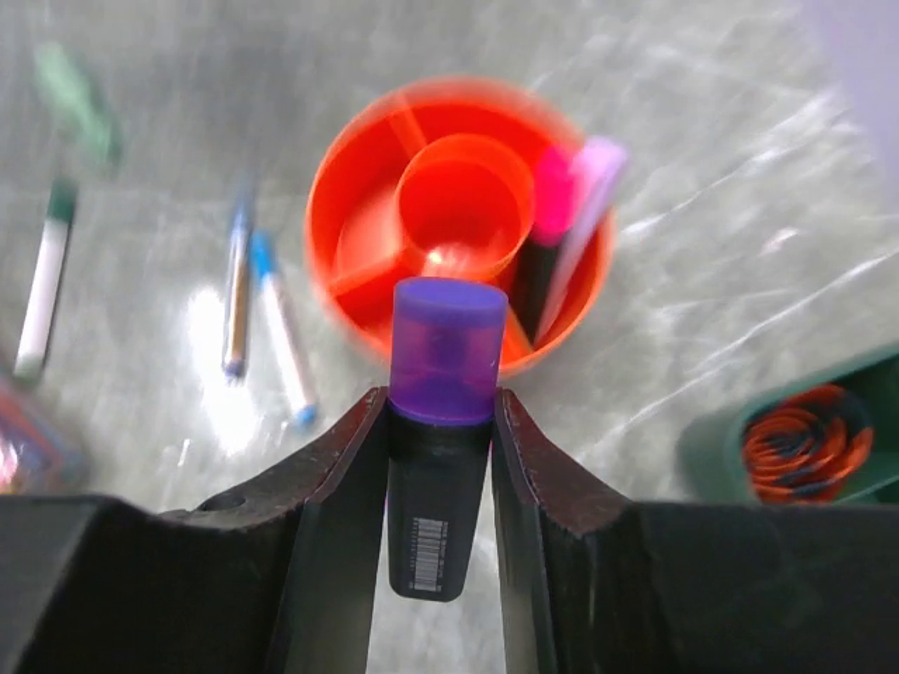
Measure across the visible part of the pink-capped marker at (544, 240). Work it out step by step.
Real span ≈ 9.1 cm
Edges: (525, 335), (562, 153)
Span in the image = √((562 - 525)² + (335 - 153)²) = 186 px
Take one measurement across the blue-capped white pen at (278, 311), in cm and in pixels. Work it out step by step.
Real span ≈ 12.8 cm
Edges: (257, 231), (308, 423)
Span in the image = √((308 - 257)² + (423 - 231)²) = 199 px
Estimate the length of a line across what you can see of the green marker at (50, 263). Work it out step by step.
Real span ≈ 13.0 cm
Edges: (26, 377), (68, 180)
Span in the image = √((68 - 26)² + (377 - 180)²) = 201 px
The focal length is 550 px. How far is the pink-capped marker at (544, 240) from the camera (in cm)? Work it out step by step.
Depth = focal length × real span / span in the image = 550 × 9.1 / 186 = 26.9 cm
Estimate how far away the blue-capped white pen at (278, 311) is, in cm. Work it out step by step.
Depth = focal length × real span / span in the image = 550 × 12.8 / 199 = 35.4 cm
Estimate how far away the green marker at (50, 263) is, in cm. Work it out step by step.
Depth = focal length × real span / span in the image = 550 × 13.0 / 201 = 35.6 cm
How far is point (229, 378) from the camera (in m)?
0.341
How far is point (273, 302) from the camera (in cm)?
34.6
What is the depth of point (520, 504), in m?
0.076
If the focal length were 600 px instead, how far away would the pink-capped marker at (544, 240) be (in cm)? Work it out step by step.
Depth = focal length × real span / span in the image = 600 × 9.1 / 186 = 29.4 cm
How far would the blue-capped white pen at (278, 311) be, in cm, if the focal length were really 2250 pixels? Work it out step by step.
Depth = focal length × real span / span in the image = 2250 × 12.8 / 199 = 144.7 cm
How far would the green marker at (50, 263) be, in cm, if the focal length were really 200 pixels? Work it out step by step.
Depth = focal length × real span / span in the image = 200 × 13.0 / 201 = 12.9 cm
